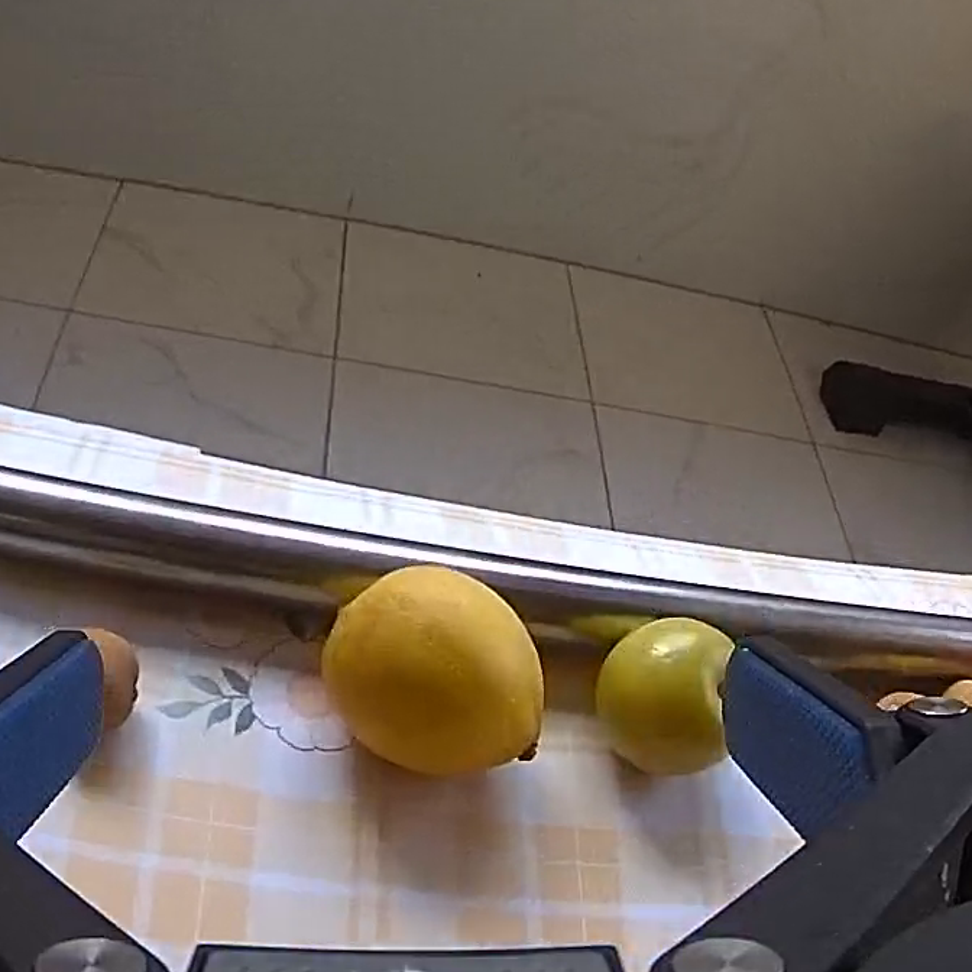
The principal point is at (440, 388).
Prompt: where is the dimpled yellow citrus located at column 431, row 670 relative to the camera? answer as x, y, z in m, using x right, y down, z forward.
Response: [0.006, 0.071, 0.270]

